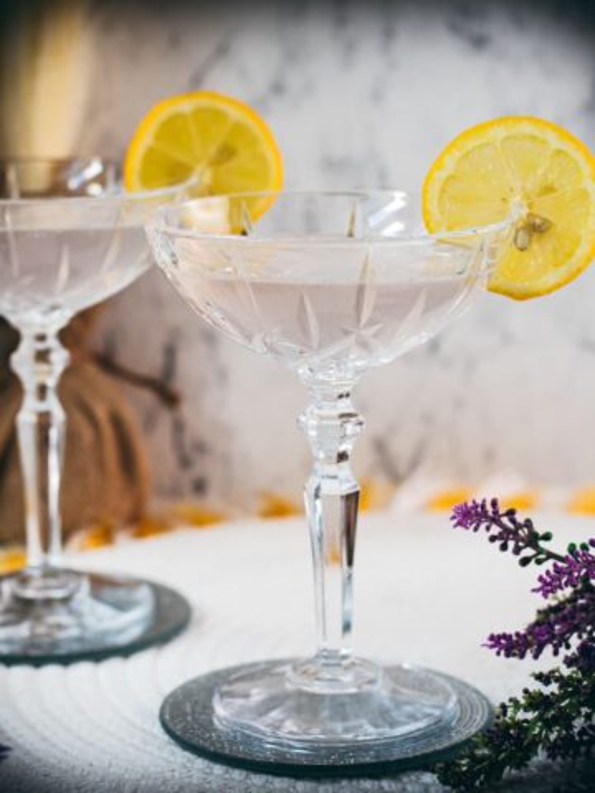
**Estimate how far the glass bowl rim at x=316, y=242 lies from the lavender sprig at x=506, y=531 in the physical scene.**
~9.3 cm

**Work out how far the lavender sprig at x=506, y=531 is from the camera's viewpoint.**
66.3 cm.

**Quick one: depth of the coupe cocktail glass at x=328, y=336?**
Estimated at 68.2 cm.

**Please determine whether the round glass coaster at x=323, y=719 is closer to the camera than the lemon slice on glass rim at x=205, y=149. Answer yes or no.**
Yes

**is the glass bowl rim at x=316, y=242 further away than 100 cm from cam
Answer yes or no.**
No

